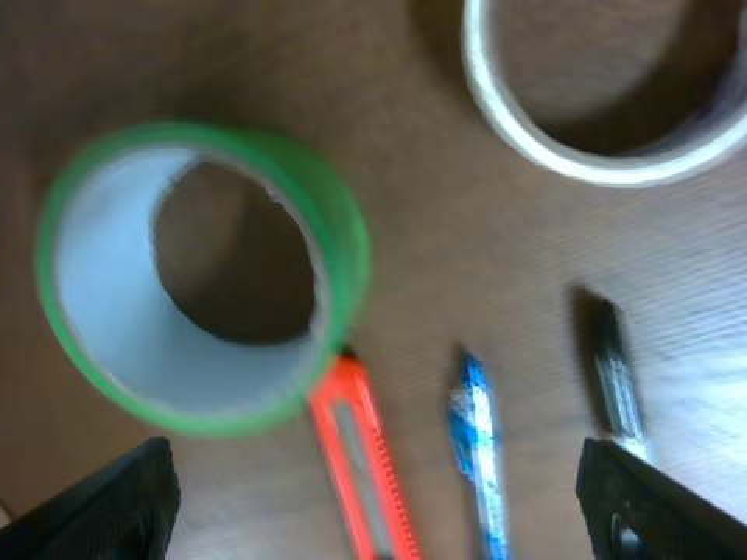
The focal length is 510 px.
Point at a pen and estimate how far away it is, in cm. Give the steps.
Pixel: (470, 399)
Endpoints: (456, 460), (497, 455)
Size in pixels = √((497 - 456)² + (460 - 455)²) = 41 px
True size ≈ 1.6 cm
Depth = focal length × true size / size in pixels = 510 × 1.6 / 41 = 19.9 cm
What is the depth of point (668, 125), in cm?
16.1
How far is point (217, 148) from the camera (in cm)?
12.8
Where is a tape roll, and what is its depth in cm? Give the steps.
Pixel: (207, 386)
Endpoints: (182, 431), (217, 129)
Size in pixels = √((217 - 182)² + (431 - 129)²) = 304 px
True size ≈ 9.0 cm
Depth = focal length × true size / size in pixels = 510 × 9.0 / 304 = 15.1 cm
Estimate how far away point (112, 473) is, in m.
0.07
